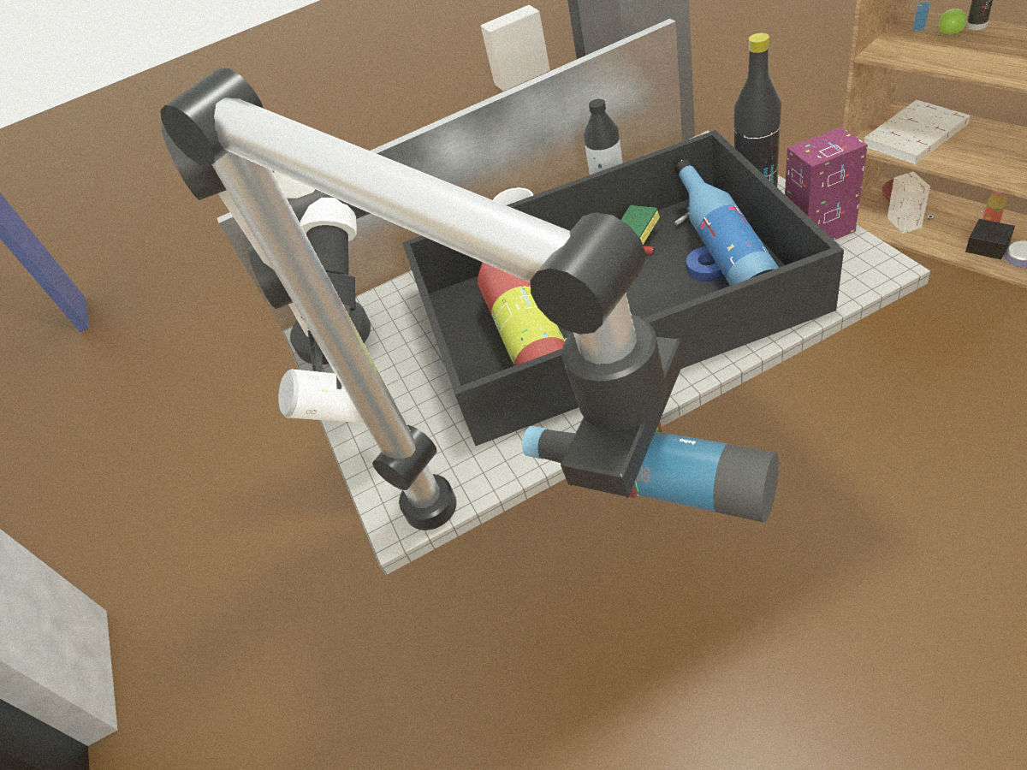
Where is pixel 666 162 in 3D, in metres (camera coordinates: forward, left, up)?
(1.399, -0.276, 0.403)

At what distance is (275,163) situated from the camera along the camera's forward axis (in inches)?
25.11

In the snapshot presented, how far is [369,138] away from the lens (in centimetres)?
356.3

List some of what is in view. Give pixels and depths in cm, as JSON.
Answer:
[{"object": "bottle", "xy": [688, 471], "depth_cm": 65.5}]

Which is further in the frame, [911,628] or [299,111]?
[299,111]

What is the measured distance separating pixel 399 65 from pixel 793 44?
6.366ft

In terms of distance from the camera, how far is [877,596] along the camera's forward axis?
1678 mm

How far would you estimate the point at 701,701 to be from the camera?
5.279ft

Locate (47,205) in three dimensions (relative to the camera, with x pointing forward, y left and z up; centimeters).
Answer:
(379.1, 228.2, 87.8)

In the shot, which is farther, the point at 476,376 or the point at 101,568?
the point at 101,568

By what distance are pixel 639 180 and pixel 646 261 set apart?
156 millimetres

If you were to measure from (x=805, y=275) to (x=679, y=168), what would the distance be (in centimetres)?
34.9

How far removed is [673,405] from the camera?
115.0 centimetres

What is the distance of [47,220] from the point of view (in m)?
3.687

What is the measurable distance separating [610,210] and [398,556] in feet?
2.457

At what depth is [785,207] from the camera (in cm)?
122.1

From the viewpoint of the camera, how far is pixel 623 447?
609 mm

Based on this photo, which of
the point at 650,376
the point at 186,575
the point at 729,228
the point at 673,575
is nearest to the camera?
the point at 650,376
